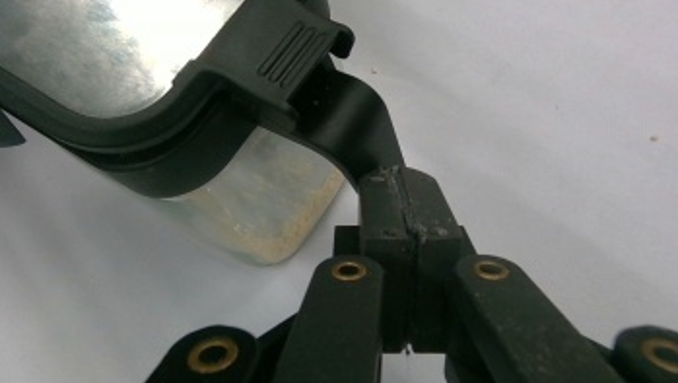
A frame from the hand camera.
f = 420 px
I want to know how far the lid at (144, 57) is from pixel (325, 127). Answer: Approx. 43 mm.
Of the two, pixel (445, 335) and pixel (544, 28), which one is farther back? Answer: Pixel (544, 28).
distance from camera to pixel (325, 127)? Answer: Approx. 79 mm.
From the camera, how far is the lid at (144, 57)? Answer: Approx. 90 mm.
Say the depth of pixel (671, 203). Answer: Approx. 134 mm.
